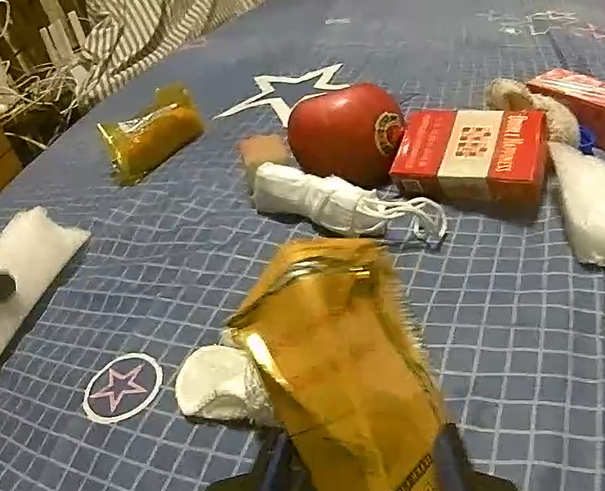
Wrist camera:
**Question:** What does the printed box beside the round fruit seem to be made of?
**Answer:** Thin cardboard

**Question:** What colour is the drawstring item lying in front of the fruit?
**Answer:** The drawstring item is white.

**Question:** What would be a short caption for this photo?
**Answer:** Small items scattered on patterned fabric

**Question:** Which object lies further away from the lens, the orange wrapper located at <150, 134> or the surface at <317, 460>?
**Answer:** the orange wrapper located at <150, 134>

